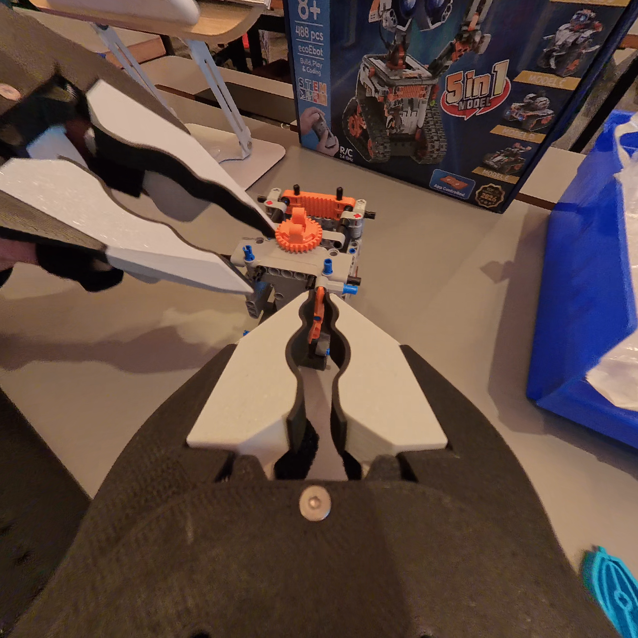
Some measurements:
The spot at (619, 95) lies at roughly 120.0 centimeters from the camera.
Relative to the camera, the spot at (49, 189) sits at a depth of 10.4 centimeters.
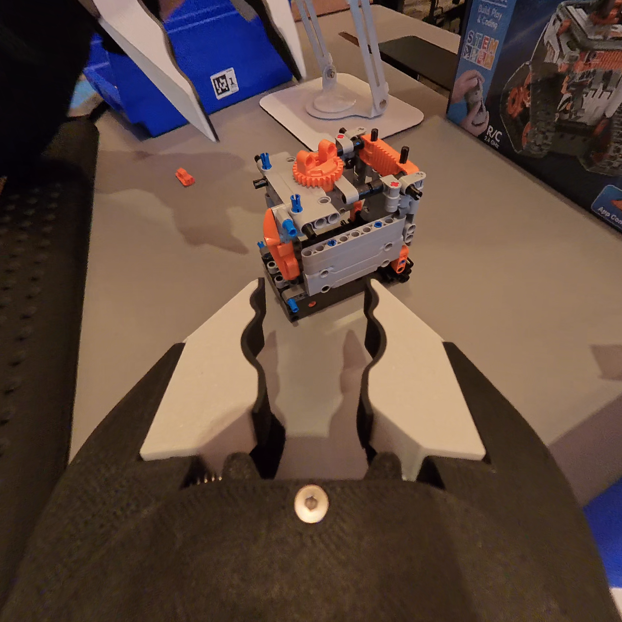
The spot at (605, 122) lies at roughly 21.9 centimeters from the camera.
Relative to the camera, the spot at (196, 30) sits at a depth of 37.0 centimeters.
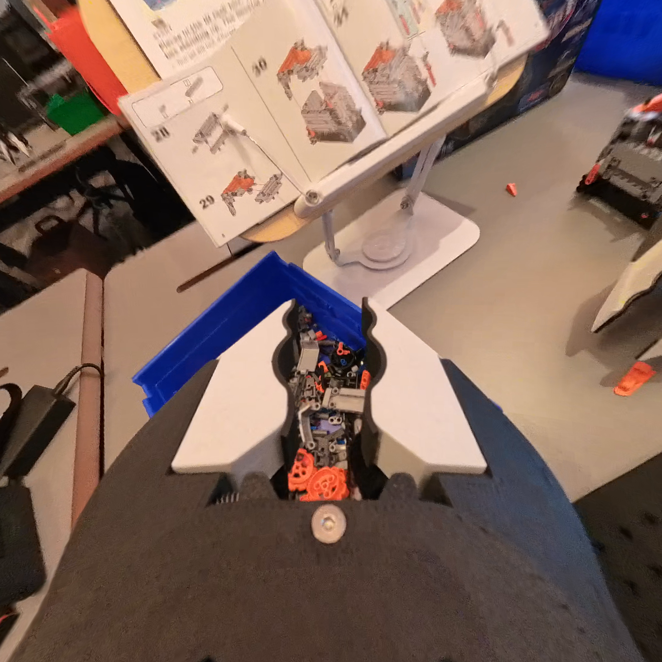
The spot at (535, 180) lies at roughly 40.2 centimeters from the camera.
Relative to the camera, the spot at (294, 59) sits at a depth of 21.7 centimeters.
